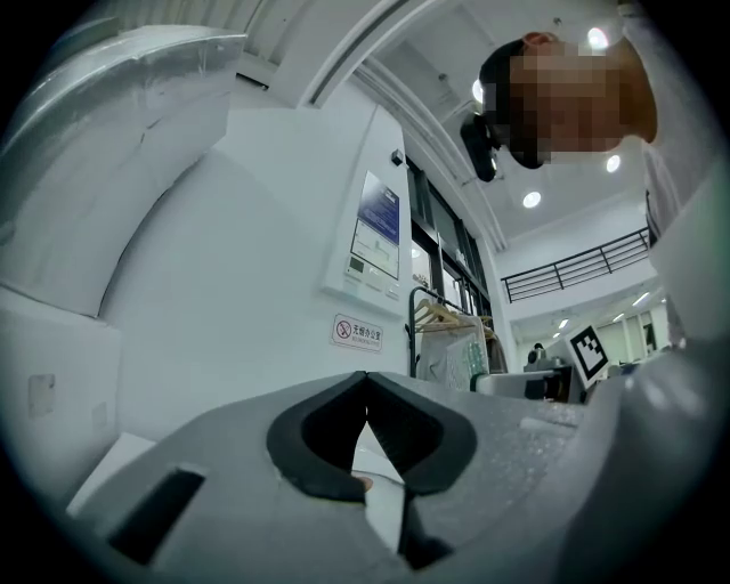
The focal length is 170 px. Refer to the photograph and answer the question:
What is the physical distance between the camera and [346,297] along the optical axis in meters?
0.66

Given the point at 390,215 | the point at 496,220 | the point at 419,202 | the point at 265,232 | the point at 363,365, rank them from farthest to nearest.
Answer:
the point at 496,220, the point at 419,202, the point at 390,215, the point at 363,365, the point at 265,232

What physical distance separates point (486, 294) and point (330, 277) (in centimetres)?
440.4

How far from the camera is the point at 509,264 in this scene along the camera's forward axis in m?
5.08

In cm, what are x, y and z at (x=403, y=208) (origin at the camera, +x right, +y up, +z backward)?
(26.7, 57.9, -115.5)

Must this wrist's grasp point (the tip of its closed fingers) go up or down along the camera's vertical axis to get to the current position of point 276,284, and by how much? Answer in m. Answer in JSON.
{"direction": "up", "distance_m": 0.067}

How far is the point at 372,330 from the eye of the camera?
2.377 feet

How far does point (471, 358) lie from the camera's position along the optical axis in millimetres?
158

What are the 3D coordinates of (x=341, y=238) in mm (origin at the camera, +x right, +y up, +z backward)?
(-99, 205, -688)

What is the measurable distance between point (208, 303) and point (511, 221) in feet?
23.35

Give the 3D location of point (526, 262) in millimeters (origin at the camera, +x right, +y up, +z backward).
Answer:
(5495, 888, -4614)

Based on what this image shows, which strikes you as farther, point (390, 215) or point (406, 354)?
point (390, 215)

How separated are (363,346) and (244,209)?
2.174 feet

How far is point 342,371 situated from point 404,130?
3697 mm

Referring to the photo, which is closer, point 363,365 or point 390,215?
point 363,365

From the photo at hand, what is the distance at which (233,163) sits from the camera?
462 millimetres

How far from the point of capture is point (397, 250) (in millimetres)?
939

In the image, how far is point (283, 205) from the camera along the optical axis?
0.58m

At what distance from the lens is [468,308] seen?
256.1 cm

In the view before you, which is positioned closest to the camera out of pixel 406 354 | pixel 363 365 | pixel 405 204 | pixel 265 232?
pixel 265 232

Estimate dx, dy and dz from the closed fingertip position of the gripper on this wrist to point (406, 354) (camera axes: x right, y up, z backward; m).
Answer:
(0.187, -0.260, -0.674)

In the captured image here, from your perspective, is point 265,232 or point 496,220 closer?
point 265,232

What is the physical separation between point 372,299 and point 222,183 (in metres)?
0.71

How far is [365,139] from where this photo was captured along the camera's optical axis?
116.8 cm

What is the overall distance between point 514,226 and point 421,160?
4424mm

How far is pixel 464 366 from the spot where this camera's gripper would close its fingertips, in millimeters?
120

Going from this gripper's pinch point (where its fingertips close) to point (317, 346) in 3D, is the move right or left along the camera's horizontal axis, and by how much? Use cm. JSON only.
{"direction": "left", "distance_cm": 16.8}
